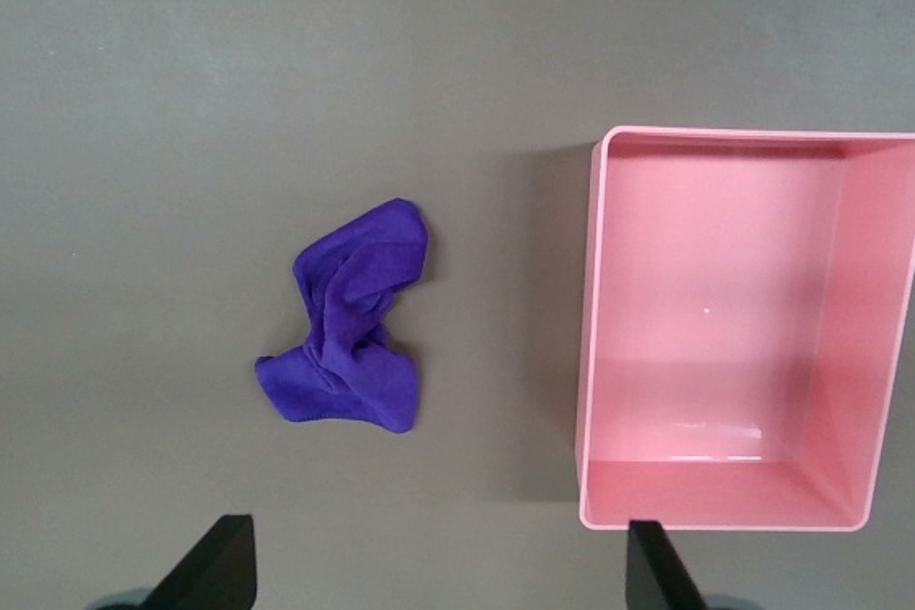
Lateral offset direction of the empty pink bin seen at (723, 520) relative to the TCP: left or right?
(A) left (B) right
B
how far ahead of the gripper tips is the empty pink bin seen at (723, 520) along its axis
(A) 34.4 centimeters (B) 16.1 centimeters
A
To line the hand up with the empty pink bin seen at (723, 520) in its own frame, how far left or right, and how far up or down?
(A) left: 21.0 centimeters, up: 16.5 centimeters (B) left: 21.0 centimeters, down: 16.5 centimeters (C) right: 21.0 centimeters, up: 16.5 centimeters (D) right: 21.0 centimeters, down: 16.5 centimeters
D
